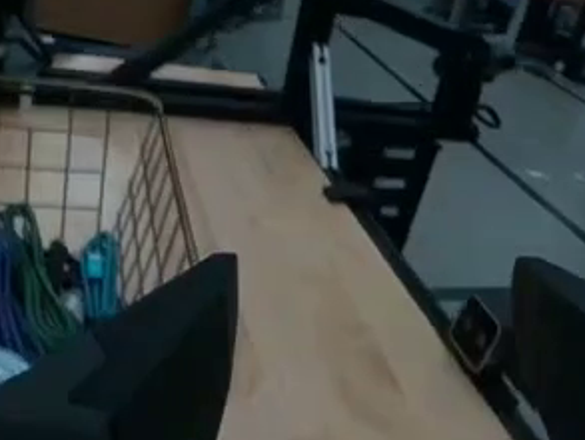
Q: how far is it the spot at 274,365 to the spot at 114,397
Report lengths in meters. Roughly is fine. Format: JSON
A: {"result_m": 0.38}
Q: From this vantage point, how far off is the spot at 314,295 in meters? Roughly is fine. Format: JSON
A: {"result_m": 0.51}
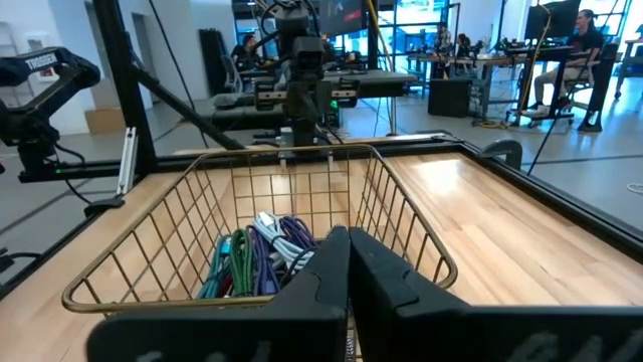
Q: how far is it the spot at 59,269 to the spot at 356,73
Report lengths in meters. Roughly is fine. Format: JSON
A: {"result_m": 1.12}
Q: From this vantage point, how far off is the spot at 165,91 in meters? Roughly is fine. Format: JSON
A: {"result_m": 0.69}
